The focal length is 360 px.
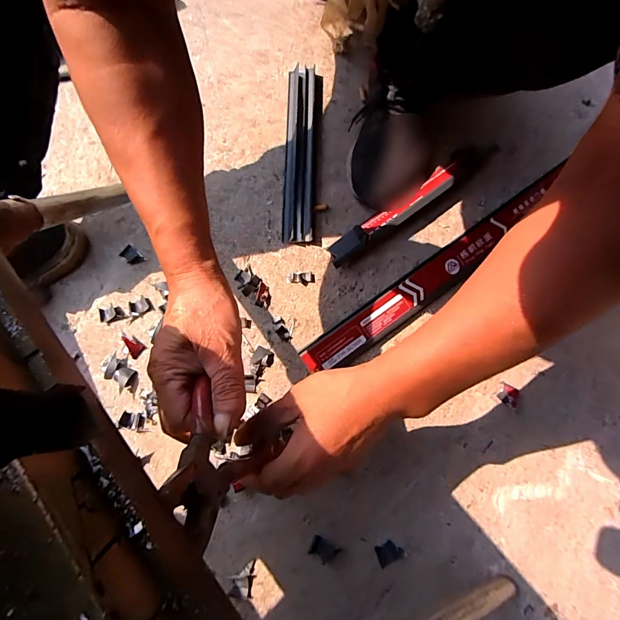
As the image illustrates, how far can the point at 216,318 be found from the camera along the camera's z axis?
28.3cm

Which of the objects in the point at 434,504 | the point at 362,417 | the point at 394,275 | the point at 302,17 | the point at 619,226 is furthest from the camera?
the point at 302,17

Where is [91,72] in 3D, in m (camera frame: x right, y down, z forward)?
(-0.162, -0.177, 0.259)

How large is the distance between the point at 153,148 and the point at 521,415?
0.521 metres

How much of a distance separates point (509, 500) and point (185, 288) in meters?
0.463

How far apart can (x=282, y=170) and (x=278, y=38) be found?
27.8 cm

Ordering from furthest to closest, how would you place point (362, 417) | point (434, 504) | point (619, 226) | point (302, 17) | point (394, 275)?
point (302, 17) > point (394, 275) > point (434, 504) > point (362, 417) > point (619, 226)

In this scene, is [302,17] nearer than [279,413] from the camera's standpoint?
No

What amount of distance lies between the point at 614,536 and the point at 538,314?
0.399 m

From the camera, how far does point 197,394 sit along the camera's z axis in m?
0.278

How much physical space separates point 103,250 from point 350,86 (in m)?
0.496

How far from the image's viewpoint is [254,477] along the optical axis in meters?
0.307

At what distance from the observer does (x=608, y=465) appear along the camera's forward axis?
47.9 centimetres

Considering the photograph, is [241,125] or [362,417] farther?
[241,125]

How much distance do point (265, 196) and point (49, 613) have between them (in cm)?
53.8

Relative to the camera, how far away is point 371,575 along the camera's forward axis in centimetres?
44.1

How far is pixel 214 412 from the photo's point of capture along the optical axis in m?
0.273

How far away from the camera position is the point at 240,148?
1.937 feet

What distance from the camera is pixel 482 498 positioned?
46.7 centimetres

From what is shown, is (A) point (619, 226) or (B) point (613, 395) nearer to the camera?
(A) point (619, 226)

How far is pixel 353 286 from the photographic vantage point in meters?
0.540

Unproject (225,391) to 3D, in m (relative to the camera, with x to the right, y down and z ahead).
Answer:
(-0.065, 0.061, 0.275)

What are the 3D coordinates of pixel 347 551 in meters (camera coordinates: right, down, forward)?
(0.044, 0.289, 0.445)
